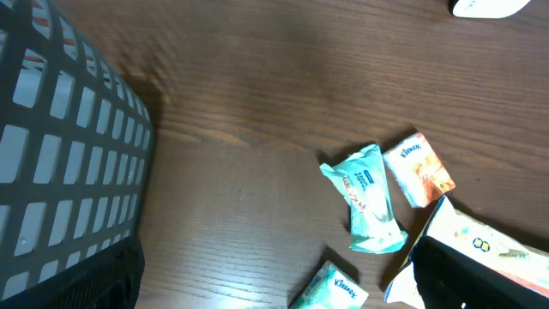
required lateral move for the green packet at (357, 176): right
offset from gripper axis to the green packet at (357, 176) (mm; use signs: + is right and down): (89, 84)
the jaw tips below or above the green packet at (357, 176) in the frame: below
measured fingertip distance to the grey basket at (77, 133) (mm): 149
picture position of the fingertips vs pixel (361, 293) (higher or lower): higher
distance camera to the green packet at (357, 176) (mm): 307
